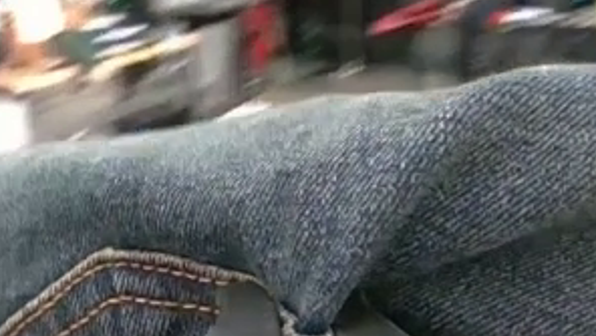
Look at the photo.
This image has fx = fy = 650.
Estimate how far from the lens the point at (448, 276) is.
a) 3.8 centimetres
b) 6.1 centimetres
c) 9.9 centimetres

c

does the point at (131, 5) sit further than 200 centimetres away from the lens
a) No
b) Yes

b

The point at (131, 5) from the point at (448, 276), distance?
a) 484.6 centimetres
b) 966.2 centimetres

a

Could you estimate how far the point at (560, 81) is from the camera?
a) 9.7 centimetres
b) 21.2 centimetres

a

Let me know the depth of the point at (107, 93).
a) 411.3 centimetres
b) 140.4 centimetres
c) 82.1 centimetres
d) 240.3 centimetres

a

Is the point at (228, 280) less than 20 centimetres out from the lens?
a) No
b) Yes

b

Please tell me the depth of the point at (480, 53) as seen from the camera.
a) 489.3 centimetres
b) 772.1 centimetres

a

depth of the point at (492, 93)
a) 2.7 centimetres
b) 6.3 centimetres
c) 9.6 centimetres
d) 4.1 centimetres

c

